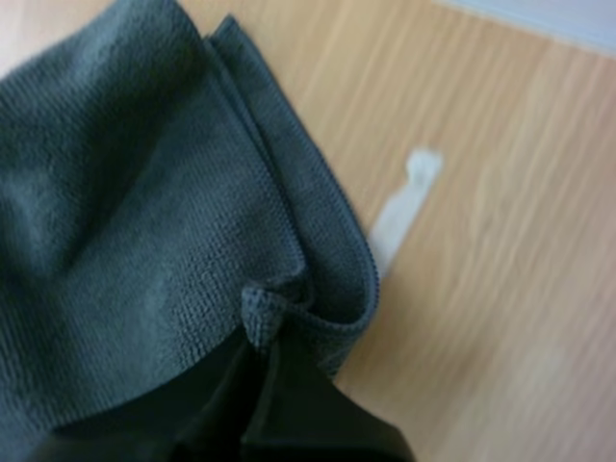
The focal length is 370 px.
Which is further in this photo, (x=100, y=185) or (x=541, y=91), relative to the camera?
(x=100, y=185)

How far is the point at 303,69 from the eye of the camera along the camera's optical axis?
15.6cm

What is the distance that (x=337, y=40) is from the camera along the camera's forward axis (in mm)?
153

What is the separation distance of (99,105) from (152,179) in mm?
35

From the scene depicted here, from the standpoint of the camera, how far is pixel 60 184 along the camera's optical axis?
0.504 ft

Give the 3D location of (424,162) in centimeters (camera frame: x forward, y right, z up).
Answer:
(14.0, 4.2, 2.7)

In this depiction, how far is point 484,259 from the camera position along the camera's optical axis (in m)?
0.13

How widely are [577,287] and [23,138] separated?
0.21 meters

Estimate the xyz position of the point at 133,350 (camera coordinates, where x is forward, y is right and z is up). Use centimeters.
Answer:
(14.9, -7.2, -4.7)

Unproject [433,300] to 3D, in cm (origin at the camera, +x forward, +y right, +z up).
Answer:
(13.5, 4.4, -2.4)

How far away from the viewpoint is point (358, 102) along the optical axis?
0.15 m

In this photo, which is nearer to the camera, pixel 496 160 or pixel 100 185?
pixel 496 160

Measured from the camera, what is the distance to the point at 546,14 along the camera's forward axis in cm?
13.2

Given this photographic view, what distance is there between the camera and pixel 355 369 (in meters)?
0.14

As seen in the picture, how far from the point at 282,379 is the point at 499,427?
0.09 metres

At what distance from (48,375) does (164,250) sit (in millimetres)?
69

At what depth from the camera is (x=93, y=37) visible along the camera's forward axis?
158 millimetres

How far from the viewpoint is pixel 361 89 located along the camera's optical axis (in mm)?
149

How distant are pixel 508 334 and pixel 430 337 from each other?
26 mm

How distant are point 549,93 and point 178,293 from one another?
0.509 feet
